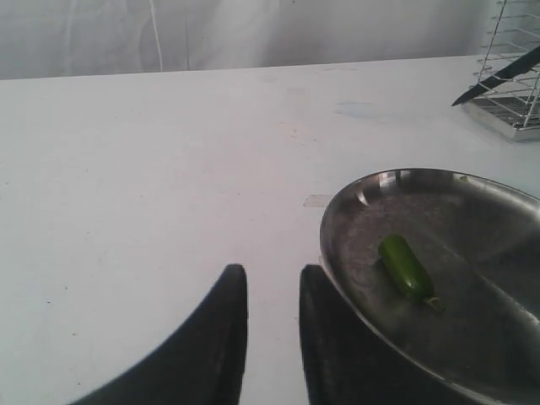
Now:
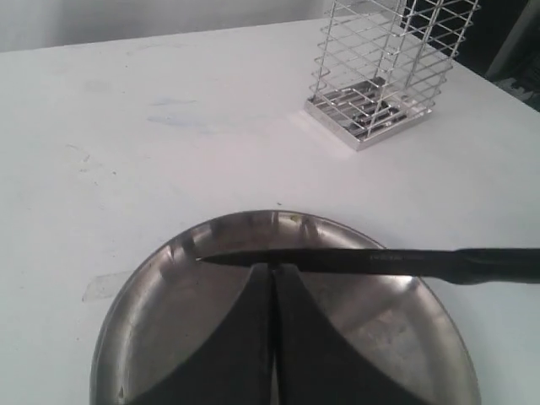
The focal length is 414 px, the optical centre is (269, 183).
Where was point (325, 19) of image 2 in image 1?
[481, 55]
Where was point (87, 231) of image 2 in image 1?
[301, 169]
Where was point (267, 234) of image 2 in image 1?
[441, 187]
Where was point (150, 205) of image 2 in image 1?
[343, 161]
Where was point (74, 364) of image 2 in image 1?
[303, 236]
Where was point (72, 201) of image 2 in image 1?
[288, 152]
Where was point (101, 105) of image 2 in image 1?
[299, 102]
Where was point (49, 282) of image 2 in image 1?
[280, 192]
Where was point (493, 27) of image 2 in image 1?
out of view
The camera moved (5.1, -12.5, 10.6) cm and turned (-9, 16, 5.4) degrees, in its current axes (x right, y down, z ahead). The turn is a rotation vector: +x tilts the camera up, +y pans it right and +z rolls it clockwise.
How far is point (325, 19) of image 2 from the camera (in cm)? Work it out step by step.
Match in image 1: (481, 55)
Lens distortion: small
Without the rotation = (481, 55) rotated by (9, -16, -5.4) degrees = (344, -19)
Disparity in y = -19 - 19 = -38 px
Pixels from centre = -19 - 183 = -202 px
Depth = (focal length × move down - pixels from centre × move ahead) / disparity = (414 × (-12.5) - (-202) × 10.6) / (-38) = (-5175 - (-2141.2)) / (-38) = -3033.8 / (-38) = 79.8 cm
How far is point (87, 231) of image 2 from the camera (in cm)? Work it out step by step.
Match in image 1: (301, 169)
Lens distortion: small
Without the rotation = (301, 169) rotated by (9, -16, -5.4) degrees = (179, 104)
Disparity in y = 104 - 231 = -127 px
Pixels from centre = 104 - 183 = -79 px
Depth = (focal length × move down - pixels from centre × move ahead) / disparity = (414 × (-12.5) - (-79) × 10.6) / (-127) = (-5175 - (-837.4)) / (-127) = -4337.6 / (-127) = 34.2 cm
